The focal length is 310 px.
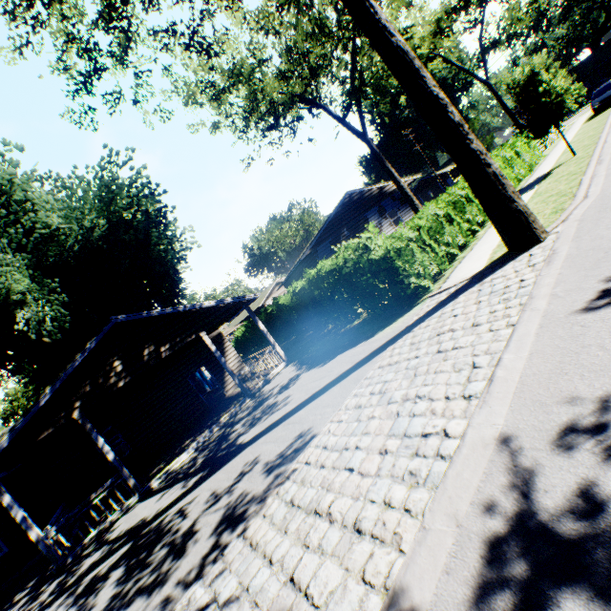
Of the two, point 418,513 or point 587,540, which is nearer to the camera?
point 587,540

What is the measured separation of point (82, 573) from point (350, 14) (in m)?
15.7

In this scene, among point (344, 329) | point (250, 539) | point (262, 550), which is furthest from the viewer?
point (344, 329)

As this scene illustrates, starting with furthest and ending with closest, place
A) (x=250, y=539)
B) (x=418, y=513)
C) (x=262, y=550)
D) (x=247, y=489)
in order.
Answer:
(x=247, y=489), (x=250, y=539), (x=262, y=550), (x=418, y=513)

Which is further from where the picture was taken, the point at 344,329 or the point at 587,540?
the point at 344,329

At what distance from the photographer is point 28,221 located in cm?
1941

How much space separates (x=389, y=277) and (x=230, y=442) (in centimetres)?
733

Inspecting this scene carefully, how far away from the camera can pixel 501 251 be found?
870 cm

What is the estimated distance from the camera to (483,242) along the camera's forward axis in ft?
36.2

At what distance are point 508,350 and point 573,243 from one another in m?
3.67

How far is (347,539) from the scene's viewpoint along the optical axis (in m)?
3.38

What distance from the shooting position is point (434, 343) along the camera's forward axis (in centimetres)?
630

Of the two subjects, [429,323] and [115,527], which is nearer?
[429,323]

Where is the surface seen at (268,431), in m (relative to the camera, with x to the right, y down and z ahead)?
(-1.00, 3.41, 8.30)

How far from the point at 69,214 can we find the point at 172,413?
13916 millimetres

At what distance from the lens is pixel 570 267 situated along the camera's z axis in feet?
18.2

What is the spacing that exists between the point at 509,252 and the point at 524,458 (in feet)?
22.6

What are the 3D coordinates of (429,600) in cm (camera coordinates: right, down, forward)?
(97, 232, 240)

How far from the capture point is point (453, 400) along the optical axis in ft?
14.1

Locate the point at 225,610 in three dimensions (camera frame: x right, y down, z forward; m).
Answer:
(-0.94, 3.58, 3.59)

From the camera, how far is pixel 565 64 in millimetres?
66188

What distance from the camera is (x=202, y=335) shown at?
1323 centimetres

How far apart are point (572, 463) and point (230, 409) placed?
42.3ft
